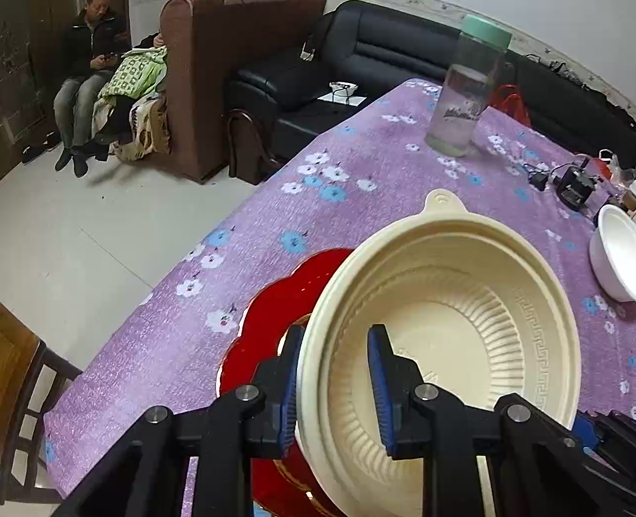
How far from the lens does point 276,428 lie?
0.07 meters

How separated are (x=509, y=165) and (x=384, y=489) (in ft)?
1.62

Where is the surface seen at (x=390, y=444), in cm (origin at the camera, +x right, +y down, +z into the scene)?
(1.8, 4.9, 6.7)

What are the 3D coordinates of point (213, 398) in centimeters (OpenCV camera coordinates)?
(-6.8, 9.0, 17.5)

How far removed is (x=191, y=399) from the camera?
0.559ft

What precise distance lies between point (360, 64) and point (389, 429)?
1551mm

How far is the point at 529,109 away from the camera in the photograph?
3.445 ft

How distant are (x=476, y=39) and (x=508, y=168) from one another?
22.2 centimetres

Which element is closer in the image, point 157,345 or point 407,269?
point 407,269

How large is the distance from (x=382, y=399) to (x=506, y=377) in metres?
0.11

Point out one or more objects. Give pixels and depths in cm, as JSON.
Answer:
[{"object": "black charger", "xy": [576, 185], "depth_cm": 34.5}, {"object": "cream ribbed bowl", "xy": [444, 336], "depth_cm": 14.8}, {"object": "green lid", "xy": [486, 32], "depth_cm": 24.9}, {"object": "red scalloped plate", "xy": [265, 317], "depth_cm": 17.5}]

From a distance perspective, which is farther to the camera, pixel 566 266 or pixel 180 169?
pixel 180 169

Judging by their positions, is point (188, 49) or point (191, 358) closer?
point (191, 358)

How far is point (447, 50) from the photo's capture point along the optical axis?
1.09 metres

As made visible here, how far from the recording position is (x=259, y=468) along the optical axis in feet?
0.41

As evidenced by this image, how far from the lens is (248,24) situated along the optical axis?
975mm

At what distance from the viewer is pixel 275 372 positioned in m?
0.09

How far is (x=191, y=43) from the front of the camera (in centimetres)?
83.6
